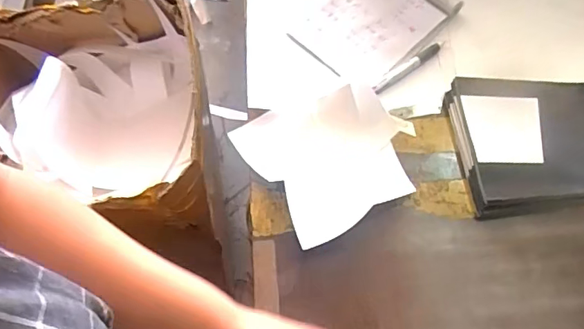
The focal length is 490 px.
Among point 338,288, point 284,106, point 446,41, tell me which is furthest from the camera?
point 446,41

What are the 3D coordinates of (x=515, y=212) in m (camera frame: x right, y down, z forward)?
(0.248, 0.053, 0.533)

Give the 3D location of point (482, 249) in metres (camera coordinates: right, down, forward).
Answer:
(0.203, 0.091, 0.516)

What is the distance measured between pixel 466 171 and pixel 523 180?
63 millimetres

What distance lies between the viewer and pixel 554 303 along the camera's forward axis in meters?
0.492

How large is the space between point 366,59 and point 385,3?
10.0 cm

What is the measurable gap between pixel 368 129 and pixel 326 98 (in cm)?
6.2

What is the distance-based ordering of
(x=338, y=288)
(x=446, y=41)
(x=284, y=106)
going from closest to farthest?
(x=338, y=288) → (x=284, y=106) → (x=446, y=41)

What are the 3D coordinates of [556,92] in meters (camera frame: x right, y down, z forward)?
(0.334, -0.091, 0.610)

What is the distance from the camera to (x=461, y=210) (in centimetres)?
54.2

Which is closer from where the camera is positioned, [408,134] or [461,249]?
[461,249]

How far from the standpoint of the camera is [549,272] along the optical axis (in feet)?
1.659

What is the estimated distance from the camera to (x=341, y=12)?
2.294 ft

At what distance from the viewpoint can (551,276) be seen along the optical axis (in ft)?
1.653

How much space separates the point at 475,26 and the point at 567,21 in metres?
0.129

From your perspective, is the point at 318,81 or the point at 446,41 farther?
the point at 446,41

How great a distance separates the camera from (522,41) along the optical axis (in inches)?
25.84

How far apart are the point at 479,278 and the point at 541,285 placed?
6.6 cm

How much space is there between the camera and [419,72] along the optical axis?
0.639m

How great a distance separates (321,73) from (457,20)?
0.227 meters

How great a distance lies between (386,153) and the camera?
1.866 ft

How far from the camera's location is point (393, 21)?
67.8 cm

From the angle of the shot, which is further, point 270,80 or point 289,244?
point 270,80
